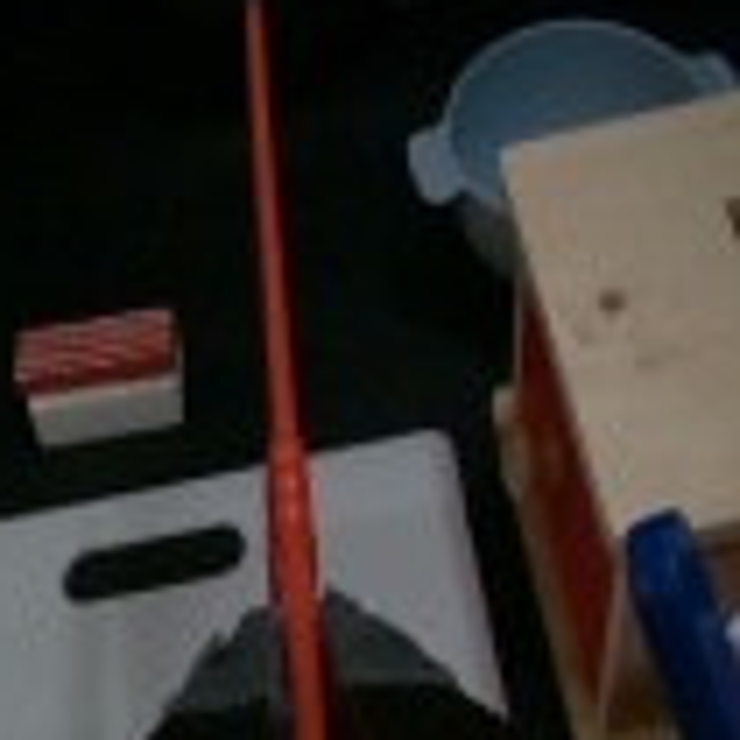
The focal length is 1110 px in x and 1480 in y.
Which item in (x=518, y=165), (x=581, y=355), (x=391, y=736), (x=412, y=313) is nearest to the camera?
(x=391, y=736)

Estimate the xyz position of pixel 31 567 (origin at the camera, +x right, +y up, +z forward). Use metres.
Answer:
(-0.149, -0.065, 0.470)

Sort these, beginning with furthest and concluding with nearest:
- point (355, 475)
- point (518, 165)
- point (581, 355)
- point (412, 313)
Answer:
point (412, 313) → point (355, 475) → point (518, 165) → point (581, 355)

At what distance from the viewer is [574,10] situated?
670 mm

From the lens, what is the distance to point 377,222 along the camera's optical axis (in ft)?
1.905

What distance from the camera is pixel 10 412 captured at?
52.1cm

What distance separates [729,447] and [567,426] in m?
0.065

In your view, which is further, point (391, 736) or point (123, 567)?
point (123, 567)

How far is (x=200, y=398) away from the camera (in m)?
0.519

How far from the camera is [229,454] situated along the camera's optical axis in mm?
501

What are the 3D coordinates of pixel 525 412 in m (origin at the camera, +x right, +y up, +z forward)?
(0.062, -0.014, 0.458)

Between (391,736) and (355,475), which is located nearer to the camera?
(391,736)

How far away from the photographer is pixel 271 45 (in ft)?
2.104

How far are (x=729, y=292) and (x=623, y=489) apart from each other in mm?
75

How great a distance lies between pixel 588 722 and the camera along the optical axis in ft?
1.318

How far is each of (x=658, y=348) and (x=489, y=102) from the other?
22.0 centimetres

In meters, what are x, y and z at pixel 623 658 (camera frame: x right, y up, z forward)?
(0.083, -0.072, 0.370)

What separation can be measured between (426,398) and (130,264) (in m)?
0.169

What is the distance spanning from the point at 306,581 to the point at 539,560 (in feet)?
1.069

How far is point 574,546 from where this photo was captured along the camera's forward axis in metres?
0.407

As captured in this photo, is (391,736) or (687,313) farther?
(687,313)

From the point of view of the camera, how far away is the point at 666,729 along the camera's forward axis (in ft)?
1.310

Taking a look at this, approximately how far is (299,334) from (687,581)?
0.980 ft
